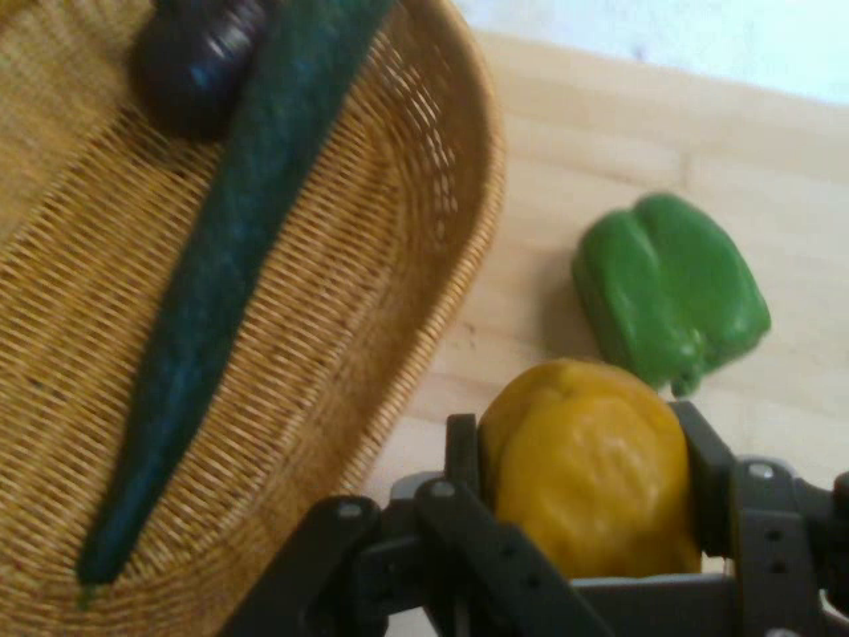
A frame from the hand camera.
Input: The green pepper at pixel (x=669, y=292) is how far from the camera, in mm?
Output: It's roughly 316mm from the lens.
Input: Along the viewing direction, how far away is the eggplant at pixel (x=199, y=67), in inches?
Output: Around 14.4in.
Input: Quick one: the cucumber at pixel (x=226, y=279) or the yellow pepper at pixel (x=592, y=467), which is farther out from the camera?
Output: The cucumber is farther.
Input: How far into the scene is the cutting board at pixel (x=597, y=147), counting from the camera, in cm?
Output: It's 40.2cm away.
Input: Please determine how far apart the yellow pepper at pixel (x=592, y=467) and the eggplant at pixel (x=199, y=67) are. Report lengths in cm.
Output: ~29.1cm
